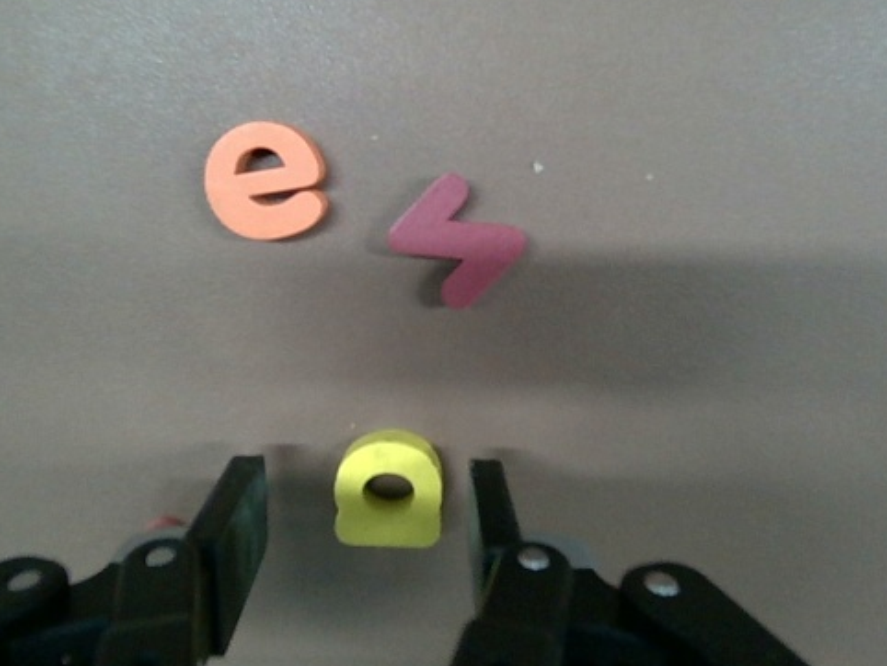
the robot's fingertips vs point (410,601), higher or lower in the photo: Higher
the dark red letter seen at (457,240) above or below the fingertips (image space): Above
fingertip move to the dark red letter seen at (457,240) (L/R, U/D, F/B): Right: 0.019 meters / up: 0.061 meters / back: 0.003 meters
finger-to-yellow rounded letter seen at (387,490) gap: 0.006 meters
